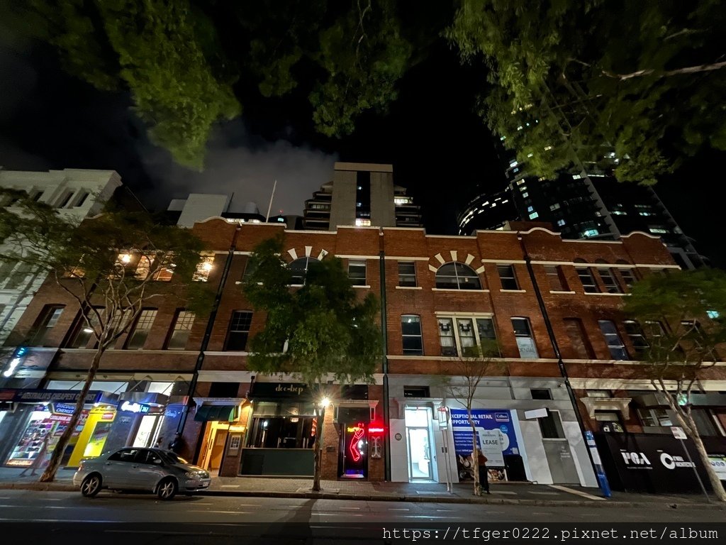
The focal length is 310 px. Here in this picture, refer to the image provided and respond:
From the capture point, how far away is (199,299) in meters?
17.2

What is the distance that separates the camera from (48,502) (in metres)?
8.96

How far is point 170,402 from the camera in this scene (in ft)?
51.8

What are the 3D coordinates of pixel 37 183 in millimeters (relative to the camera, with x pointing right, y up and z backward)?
(-25572, 6984, -24047)

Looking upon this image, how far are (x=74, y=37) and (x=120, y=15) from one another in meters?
0.72

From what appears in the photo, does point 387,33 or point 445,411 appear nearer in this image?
point 387,33

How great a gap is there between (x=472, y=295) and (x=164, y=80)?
19.0m

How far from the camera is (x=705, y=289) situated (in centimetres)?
1528

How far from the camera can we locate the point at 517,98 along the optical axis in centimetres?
657

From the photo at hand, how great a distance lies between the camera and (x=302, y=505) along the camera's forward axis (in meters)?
10.0

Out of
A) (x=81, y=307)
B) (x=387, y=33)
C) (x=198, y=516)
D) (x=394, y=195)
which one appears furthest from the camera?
(x=394, y=195)

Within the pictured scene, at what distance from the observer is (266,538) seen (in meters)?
6.09

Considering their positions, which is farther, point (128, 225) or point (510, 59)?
point (128, 225)

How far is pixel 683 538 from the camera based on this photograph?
741cm

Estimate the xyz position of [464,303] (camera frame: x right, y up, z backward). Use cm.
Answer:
(660, -200, -1986)

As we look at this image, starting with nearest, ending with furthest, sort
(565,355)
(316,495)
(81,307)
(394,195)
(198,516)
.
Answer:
(198,516) < (316,495) < (81,307) < (565,355) < (394,195)

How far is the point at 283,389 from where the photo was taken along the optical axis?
16.0 m

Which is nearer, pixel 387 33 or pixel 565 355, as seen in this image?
pixel 387 33

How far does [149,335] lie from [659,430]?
93.5 ft

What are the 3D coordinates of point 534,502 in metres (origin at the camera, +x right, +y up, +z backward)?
(6.44, -8.59, -11.47)

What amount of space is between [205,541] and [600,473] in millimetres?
15501

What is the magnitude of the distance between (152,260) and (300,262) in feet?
30.8

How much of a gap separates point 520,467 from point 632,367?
9.11m
